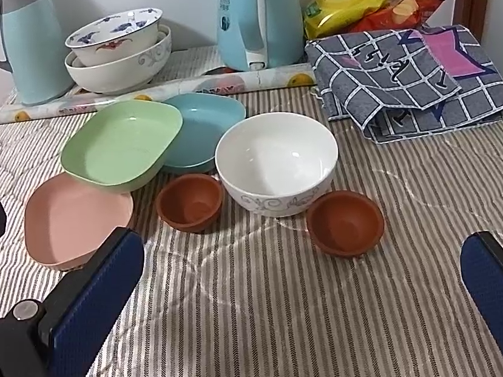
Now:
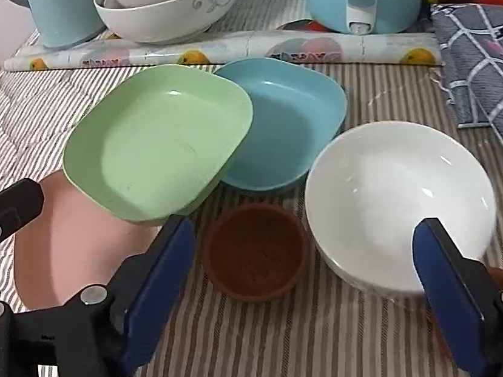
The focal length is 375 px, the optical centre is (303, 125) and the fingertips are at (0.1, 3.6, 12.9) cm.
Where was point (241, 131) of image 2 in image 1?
[174, 133]
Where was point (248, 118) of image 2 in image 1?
[178, 125]
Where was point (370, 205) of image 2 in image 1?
[260, 166]
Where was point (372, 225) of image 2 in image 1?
[262, 178]
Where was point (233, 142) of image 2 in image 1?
[168, 140]
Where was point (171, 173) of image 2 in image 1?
[131, 166]
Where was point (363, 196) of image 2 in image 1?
[257, 161]
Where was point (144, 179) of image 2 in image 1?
[114, 172]
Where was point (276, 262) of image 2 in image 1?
[204, 205]
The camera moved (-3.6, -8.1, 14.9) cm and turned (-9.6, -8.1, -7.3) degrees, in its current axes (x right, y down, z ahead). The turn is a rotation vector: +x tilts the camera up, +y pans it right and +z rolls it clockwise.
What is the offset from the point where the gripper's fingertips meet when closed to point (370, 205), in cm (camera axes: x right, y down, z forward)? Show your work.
In image 1: (260, 166)
Lens distortion: small
With the camera's turn undone = (260, 166) rotated by (9.6, 8.1, 7.3) degrees = (312, 101)
Shift in y = 101 - 205 = -104 px
Pixels from centre = 101 - 125 = -24 px
Depth = (focal length * move down - pixels from centre * move ahead) / shift = (375 * (-8.1) - (-24) * 14.9) / (-104) = (-3037.5 - (-357.6)) / (-104) = -2679.9 / (-104) = 25.8 cm
Right of the camera ~ 4.7 cm
Down from the camera ~ 5.7 cm
Offset = (right, down, depth) - fingertips = (4.7, 5.7, 25.8) - (0.1, 3.6, 12.9) = (4.6, 2.1, 12.9) cm
Would closing now pinch that exact spot? no
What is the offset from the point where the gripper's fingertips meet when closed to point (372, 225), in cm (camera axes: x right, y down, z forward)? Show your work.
In image 1: (262, 178)
Lens distortion: small
With the camera's turn undone = (262, 178) rotated by (9.6, 8.1, 7.3) degrees = (313, 113)
Shift in y = 113 - 225 = -112 px
Pixels from centre = 113 - 125 = -12 px
Depth = (focal length * move down - pixels from centre * move ahead) / shift = (375 * (-8.1) - (-12) * 14.9) / (-112) = (-3037.5 - (-178.8)) / (-112) = -2858.7 / (-112) = 25.5 cm
Right of the camera ~ 4.9 cm
Down from the camera ~ 7.1 cm
Offset = (right, down, depth) - fingertips = (4.9, 7.1, 25.5) - (0.1, 3.6, 12.9) = (4.8, 3.5, 12.6) cm
Would closing now pinch that exact spot? no
